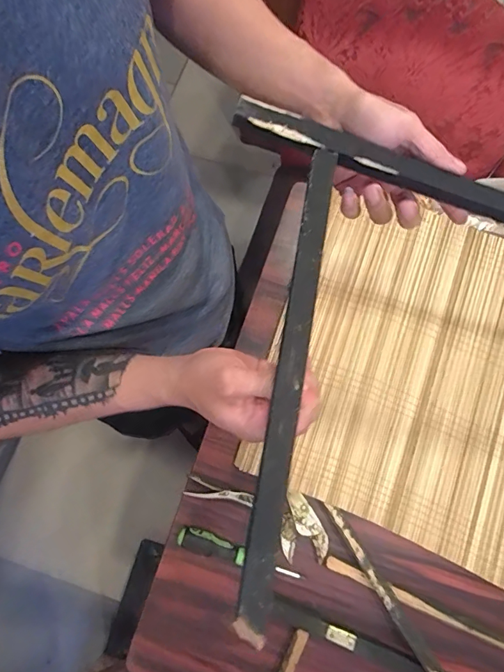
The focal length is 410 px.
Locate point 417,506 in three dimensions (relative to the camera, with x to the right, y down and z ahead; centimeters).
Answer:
(24.5, 25.3, 61.3)

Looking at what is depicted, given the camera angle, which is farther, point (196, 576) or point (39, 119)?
point (196, 576)

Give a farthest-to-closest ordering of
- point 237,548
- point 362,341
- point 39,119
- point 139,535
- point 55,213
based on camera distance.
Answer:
1. point 139,535
2. point 362,341
3. point 237,548
4. point 55,213
5. point 39,119

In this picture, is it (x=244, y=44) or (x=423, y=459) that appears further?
(x=423, y=459)

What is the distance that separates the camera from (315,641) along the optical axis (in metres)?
0.57

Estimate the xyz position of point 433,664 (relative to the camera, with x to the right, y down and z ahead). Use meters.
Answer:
(0.238, 0.429, 0.539)

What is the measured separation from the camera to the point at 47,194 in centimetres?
24.6

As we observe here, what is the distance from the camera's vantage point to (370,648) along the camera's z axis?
569mm

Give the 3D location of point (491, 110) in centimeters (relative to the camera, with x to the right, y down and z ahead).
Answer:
(48.4, -45.5, 83.3)

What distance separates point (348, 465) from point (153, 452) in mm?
891

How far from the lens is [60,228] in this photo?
267mm

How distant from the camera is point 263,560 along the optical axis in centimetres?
24.2

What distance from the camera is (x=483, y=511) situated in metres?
0.61

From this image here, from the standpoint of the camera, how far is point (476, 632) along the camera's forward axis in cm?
57.4

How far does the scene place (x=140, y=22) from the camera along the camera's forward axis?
0.822 feet

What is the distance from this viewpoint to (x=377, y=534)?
0.60 meters

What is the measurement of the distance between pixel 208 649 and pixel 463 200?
66.1 cm

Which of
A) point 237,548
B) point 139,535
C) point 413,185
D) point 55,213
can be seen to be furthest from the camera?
point 139,535

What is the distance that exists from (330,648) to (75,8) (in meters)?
0.73

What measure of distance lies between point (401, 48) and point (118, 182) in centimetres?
74.9

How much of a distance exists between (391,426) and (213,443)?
0.28 meters

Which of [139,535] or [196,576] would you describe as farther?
[139,535]

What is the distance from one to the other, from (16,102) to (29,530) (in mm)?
1470
